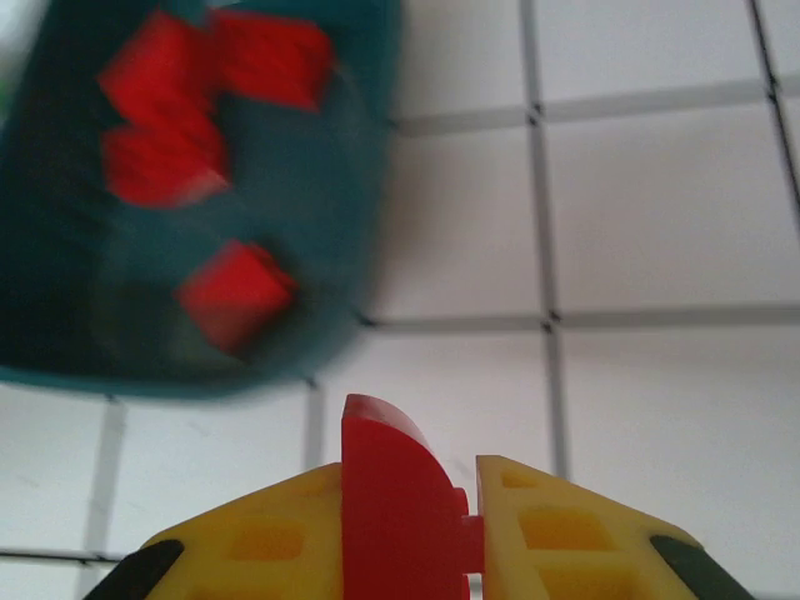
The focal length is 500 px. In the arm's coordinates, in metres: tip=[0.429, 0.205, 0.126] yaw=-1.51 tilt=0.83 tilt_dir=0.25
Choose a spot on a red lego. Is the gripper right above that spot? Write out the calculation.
Red lego: at (394, 499)
Where the gripper would land: (410, 487)
Offset right in the picture ≈ 0.004 m
Offset up in the picture ≈ -0.001 m
Picture right, in the arm's axes = (cos(yaw), sin(yaw)) = (cos(-1.51), sin(-1.51)) = (0.061, -0.998)
Picture up, in the arm's axes = (-sin(yaw), cos(yaw)) = (0.998, 0.061)
Move = offset right × picture right + offset up × picture up = 0.004 × (0.061, -0.998) + (-0.001) × (0.998, 0.061) = (-0.001, -0.004) m
Target = tip + move = (0.429, 0.205) + (-0.001, -0.004) = (0.428, 0.201) m
Length of the move = √((-0.001)² + (-0.004)²) = 0.004 m
Lined up (within 0.02 m)? 0.004 < 0.02, so yes
